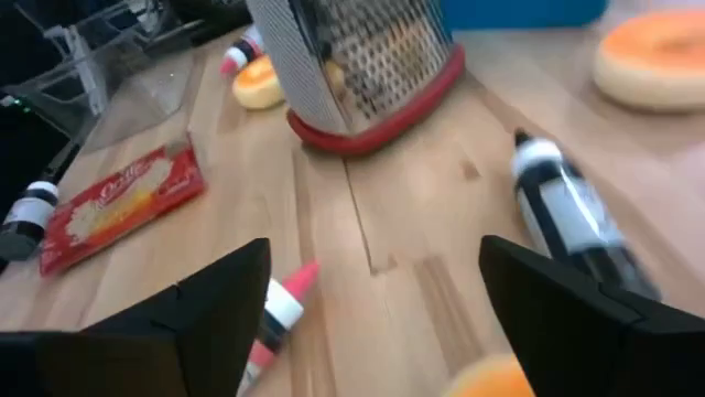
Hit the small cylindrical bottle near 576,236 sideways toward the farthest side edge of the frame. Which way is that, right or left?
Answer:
left
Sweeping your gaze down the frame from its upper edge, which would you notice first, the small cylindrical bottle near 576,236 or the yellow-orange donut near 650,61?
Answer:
the yellow-orange donut
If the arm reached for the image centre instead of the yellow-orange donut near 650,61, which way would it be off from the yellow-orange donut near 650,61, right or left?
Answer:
left
